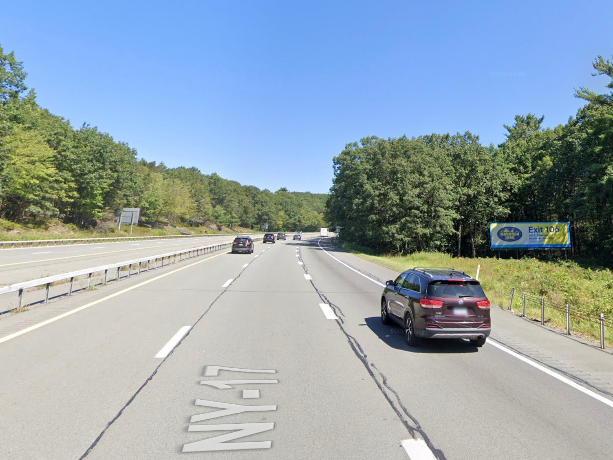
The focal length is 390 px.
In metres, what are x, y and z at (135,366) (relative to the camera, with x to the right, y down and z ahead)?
(-2.68, 2.12, 5.98)

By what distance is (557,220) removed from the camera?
2016 inches

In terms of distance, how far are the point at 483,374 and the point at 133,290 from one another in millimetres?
11730

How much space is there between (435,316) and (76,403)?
5.92 meters

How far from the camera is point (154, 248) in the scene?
128 feet

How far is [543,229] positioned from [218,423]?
1791 inches

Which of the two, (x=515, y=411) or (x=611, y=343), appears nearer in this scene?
(x=515, y=411)

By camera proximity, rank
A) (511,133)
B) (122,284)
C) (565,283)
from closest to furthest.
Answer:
(122,284) < (565,283) < (511,133)

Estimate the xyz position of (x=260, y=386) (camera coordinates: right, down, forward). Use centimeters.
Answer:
(-64, 217, 535)

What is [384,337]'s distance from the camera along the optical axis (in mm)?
8502

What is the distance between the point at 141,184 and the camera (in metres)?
76.8

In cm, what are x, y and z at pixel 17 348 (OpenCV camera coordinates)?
(-503, 206, 664)

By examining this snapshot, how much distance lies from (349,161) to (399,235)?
21.3 m

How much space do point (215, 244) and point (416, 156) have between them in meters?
25.5

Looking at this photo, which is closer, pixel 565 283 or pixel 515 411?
pixel 515 411

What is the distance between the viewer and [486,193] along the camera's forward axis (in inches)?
1905

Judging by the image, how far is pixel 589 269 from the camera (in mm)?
32375

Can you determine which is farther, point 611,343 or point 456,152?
point 456,152

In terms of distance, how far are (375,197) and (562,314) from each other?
1283 inches

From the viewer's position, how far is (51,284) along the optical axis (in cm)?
1426

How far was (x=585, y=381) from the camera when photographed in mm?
6083

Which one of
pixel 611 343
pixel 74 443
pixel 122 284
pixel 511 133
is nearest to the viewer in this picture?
pixel 74 443

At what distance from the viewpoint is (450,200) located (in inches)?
1743
